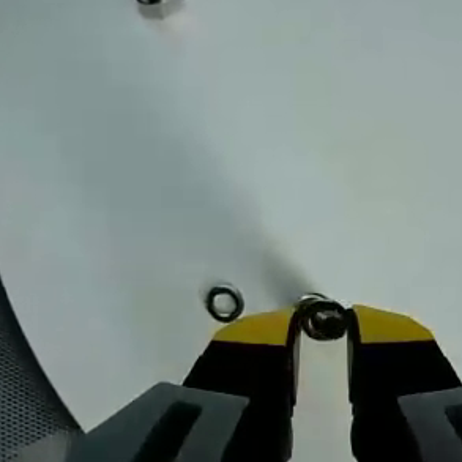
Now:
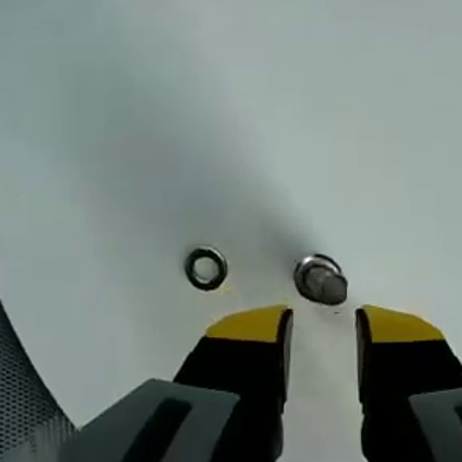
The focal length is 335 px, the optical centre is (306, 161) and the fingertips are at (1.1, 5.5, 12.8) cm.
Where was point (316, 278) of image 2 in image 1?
[318, 317]
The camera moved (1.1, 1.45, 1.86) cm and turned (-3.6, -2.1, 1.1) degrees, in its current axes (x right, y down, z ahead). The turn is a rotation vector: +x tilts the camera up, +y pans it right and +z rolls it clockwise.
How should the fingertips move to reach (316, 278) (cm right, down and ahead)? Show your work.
Match in image 1: (318, 317)
Lens distortion: too large to triangulate
Depth ~ 14.1 cm
Right of the camera ~ 0.4 cm
Down from the camera ~ 5.1 cm
From the fingertips = (right, down, depth) - fingertips = (0.4, 5.1, 14.1) - (1.1, 5.5, 12.8) = (-0.7, -0.4, 1.3) cm
Between the fingers? maybe
